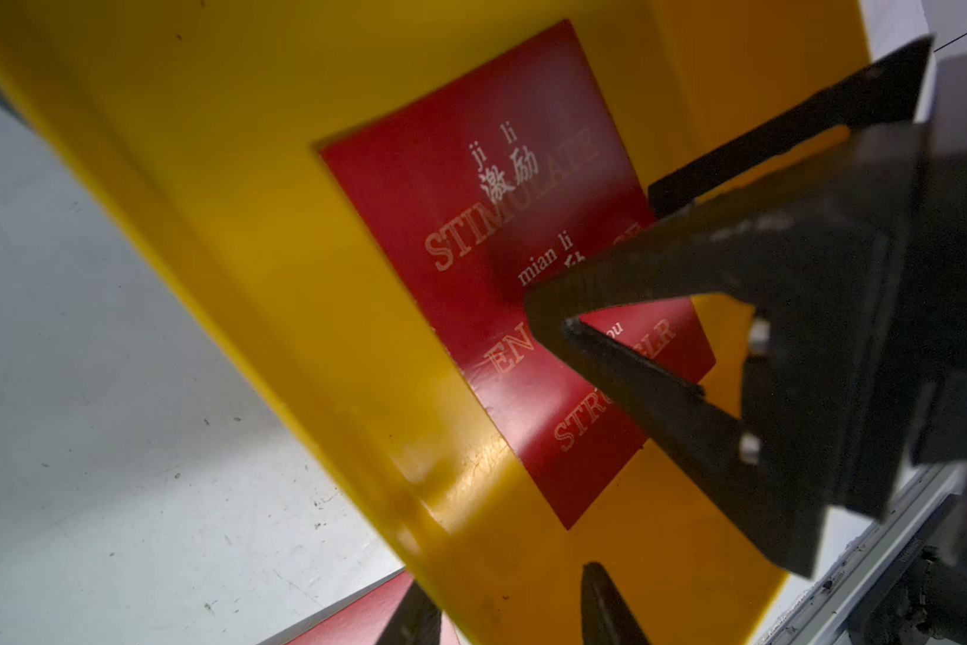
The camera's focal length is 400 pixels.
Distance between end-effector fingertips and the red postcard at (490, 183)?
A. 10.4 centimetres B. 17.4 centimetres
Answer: A. 10.4 centimetres
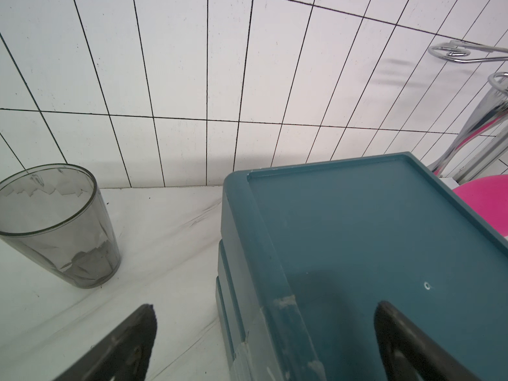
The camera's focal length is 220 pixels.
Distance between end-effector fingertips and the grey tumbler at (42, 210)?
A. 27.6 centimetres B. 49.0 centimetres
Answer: A. 27.6 centimetres
